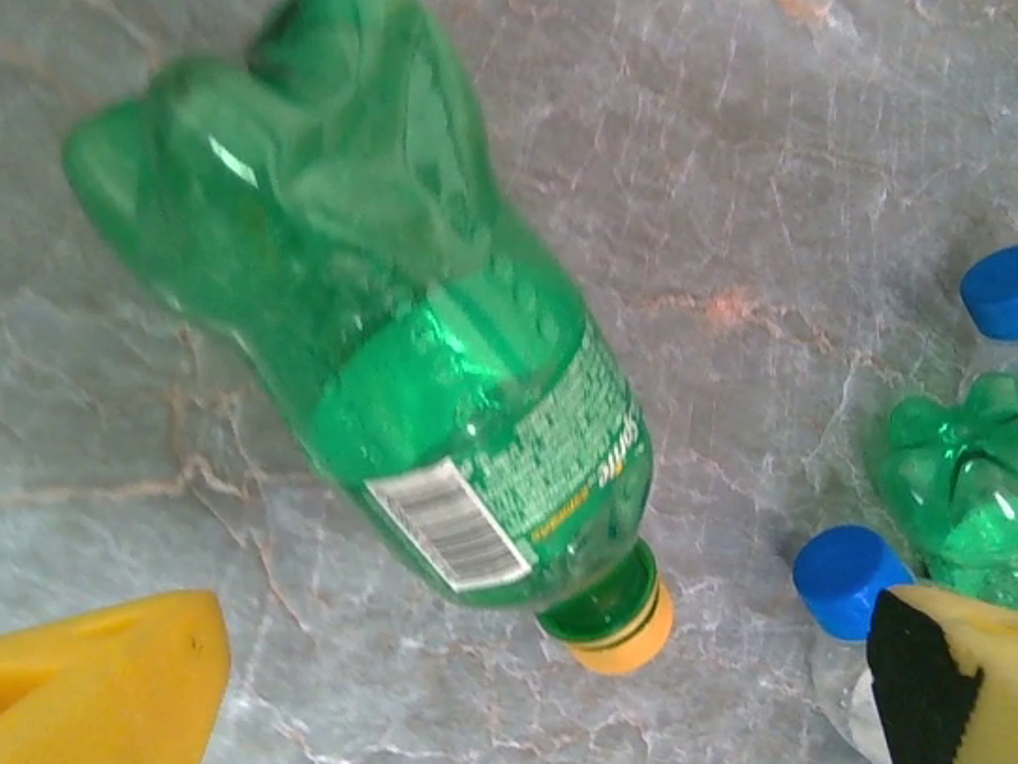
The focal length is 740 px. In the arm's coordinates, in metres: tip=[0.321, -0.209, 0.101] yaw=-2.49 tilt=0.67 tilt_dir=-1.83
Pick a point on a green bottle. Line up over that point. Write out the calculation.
Green bottle: pixel (301, 192)
Going straight down, the gripper lands at: (420, 544)
Offset right in the image ≈ -0.022 m
Offset up in the image ≈ 0.057 m
Image right, in the arm's axes = (cos(yaw), sin(yaw)) = (cos(-2.49), sin(-2.49)) = (-0.795, -0.606)
Image up, in the arm's axes = (-sin(yaw), cos(yaw)) = (0.606, -0.795)
Move = offset right * image right + offset up * image up = -0.022 * (-0.795, -0.606) + 0.057 * (0.606, -0.795) = (0.052, -0.032) m
Goal = tip + move = (0.321, -0.209) + (0.052, -0.032) = (0.373, -0.241) m
Length of the move = sqrt(0.052^2 + (-0.032)^2) = 0.061 m
Already lined up (within 0.02 m)? 0.061 >= 0.02, so no
